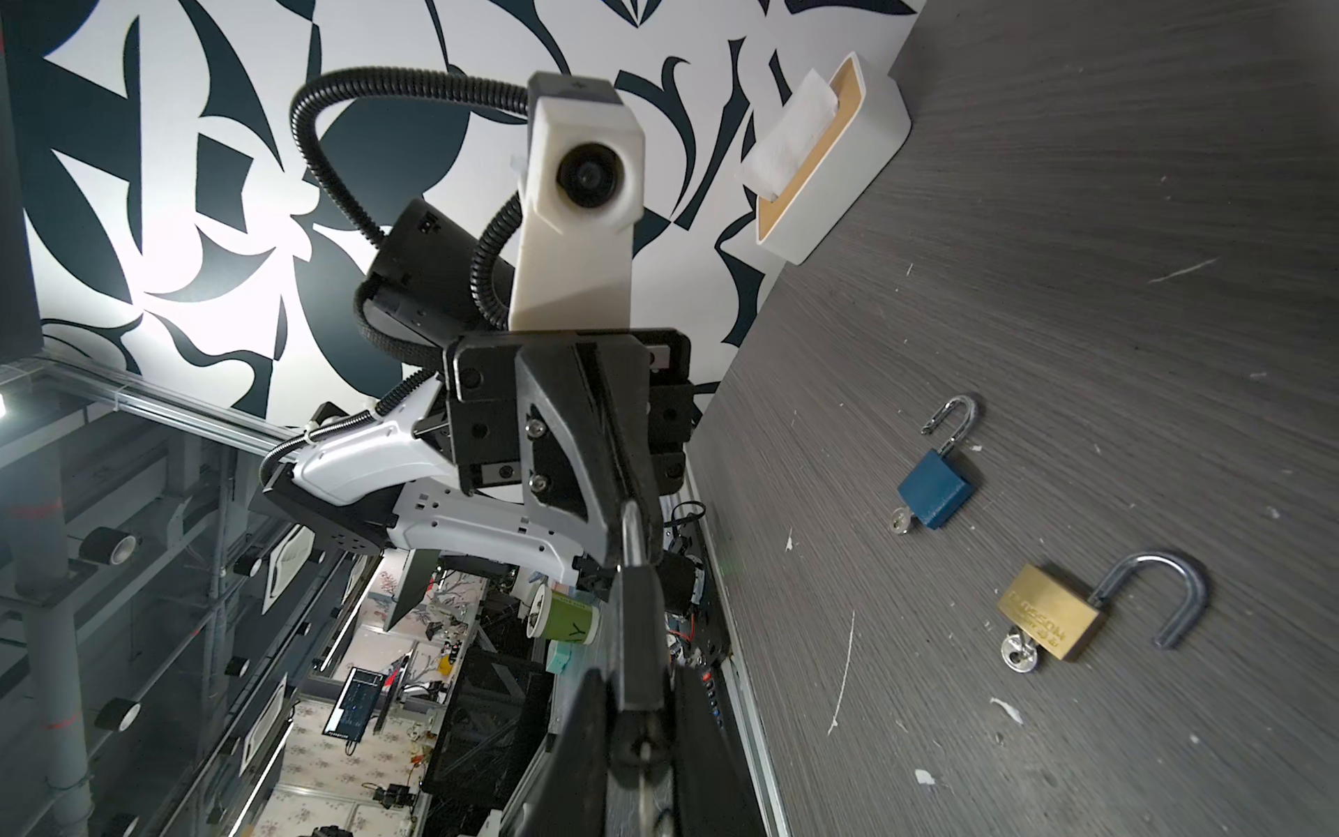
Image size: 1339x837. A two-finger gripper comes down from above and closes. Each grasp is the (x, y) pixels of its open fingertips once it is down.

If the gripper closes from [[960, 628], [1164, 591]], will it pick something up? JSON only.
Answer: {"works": true}

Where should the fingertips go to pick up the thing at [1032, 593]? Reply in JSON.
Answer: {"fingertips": [[991, 588], [1102, 679]]}

